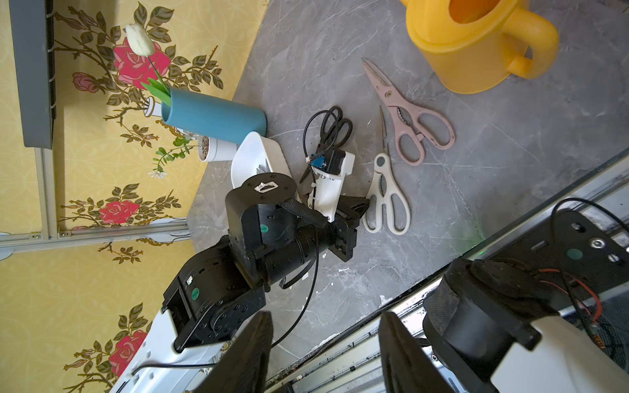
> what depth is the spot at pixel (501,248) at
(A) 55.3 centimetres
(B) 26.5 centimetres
B
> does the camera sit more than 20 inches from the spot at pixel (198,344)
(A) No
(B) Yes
A
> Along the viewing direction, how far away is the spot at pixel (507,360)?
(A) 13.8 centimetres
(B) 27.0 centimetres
A
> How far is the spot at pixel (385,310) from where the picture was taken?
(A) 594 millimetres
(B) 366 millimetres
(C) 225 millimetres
B
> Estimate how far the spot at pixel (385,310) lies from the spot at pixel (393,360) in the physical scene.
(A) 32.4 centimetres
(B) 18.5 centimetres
A
